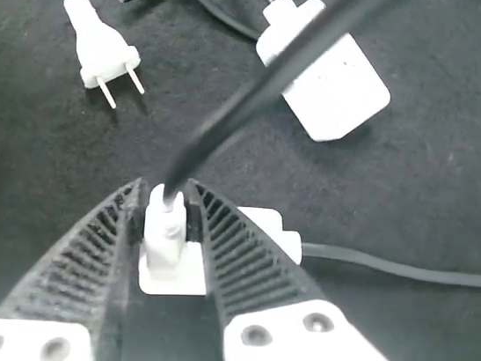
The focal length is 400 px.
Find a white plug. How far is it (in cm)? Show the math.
Location: (105, 56)
Opposite edges: (77, 54), (126, 43)
Size in the image = sqrt((126 - 77)^2 + (54 - 43)^2) = 50 px
True size ≈ 1.9 cm
Depth = focal length * true size / size in the image = 400 * 1.9 / 50 = 15.2 cm
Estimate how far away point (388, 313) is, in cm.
15.0
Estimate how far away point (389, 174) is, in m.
0.16
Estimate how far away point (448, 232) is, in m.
0.16
